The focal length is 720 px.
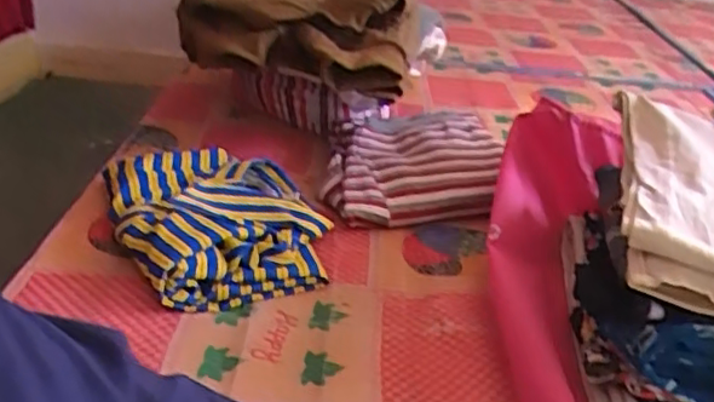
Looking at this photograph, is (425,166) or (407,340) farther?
(425,166)

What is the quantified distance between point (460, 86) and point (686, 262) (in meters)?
0.839

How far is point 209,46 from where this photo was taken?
2.832ft

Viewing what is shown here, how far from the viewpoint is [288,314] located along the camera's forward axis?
64.8 cm

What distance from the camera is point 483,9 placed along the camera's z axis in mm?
1580

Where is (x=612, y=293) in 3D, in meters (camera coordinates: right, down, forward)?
(0.191, 0.069, 0.529)

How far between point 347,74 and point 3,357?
1.938 feet

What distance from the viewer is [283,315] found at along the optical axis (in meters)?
0.645

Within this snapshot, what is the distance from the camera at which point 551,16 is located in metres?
1.628

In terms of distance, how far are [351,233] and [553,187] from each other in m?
0.263

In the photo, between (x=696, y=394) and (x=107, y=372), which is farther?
(x=696, y=394)

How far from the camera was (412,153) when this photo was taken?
33.65 inches

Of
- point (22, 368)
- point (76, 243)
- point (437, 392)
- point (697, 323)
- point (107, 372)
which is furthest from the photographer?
point (76, 243)

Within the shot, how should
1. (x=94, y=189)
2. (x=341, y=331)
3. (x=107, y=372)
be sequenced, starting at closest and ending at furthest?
(x=107, y=372)
(x=341, y=331)
(x=94, y=189)

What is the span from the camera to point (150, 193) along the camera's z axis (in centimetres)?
74.4

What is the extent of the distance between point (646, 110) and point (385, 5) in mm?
355

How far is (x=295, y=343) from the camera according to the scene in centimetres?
61.5

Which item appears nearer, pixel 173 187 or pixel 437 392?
pixel 437 392

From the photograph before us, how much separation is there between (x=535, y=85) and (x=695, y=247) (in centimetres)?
75.2

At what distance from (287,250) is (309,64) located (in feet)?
0.846

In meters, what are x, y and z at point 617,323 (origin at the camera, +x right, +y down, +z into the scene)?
(0.193, 0.091, 0.525)

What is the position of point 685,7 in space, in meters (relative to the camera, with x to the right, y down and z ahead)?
(0.821, -0.483, 1.751)

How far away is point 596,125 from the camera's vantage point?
0.727 m
